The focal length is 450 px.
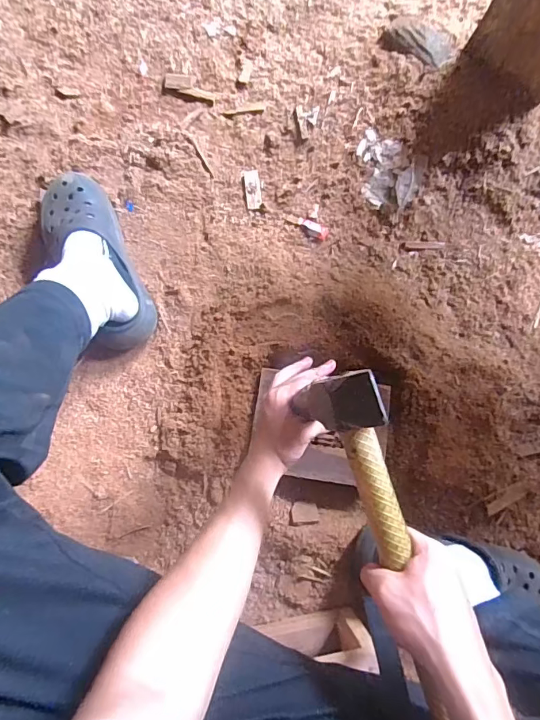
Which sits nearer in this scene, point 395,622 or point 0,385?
point 395,622

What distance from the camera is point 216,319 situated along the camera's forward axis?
647mm

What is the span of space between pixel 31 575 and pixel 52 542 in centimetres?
3.2

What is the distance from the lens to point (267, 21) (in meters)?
0.760

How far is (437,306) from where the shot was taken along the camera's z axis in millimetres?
673

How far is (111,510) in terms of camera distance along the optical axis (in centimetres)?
62.2

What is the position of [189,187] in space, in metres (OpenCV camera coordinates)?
(-0.126, -0.269, 0.701)

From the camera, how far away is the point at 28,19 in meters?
0.722

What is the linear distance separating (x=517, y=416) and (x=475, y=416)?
65mm

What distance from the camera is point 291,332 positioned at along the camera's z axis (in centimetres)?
63.1

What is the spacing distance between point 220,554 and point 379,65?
0.751m

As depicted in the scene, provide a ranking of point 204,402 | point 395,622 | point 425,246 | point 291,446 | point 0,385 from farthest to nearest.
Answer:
point 425,246 → point 204,402 → point 291,446 → point 0,385 → point 395,622

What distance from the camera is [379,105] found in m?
0.707

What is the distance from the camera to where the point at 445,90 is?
687 mm

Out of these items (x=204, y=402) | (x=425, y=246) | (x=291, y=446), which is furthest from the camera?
(x=425, y=246)

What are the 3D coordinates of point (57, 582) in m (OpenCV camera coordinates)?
(-0.151, 0.158, 0.320)

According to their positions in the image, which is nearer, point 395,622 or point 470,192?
point 395,622

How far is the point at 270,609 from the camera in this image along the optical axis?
61.3 cm

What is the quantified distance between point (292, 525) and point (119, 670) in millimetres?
339

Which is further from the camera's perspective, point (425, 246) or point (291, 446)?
point (425, 246)

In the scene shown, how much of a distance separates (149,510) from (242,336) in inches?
10.89

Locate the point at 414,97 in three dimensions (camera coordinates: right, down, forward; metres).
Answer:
(0.224, -0.407, 0.697)

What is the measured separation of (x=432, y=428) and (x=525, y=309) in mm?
236
